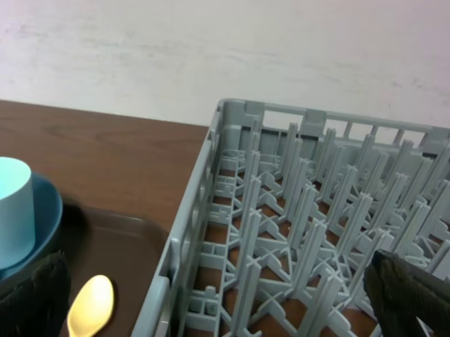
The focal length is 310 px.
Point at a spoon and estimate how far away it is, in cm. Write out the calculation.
Pixel: (89, 314)
Edges: (74, 299), (109, 316)
Size in pixels = sqrt((109 - 74)^2 + (316 - 299)^2) = 39 px
Real size: about 3.3 cm
Depth = focal length * real size / size in pixels = 310 * 3.3 / 39 = 26.2 cm
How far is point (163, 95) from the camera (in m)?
0.591
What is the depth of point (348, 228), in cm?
30.7
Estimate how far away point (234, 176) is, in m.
0.436
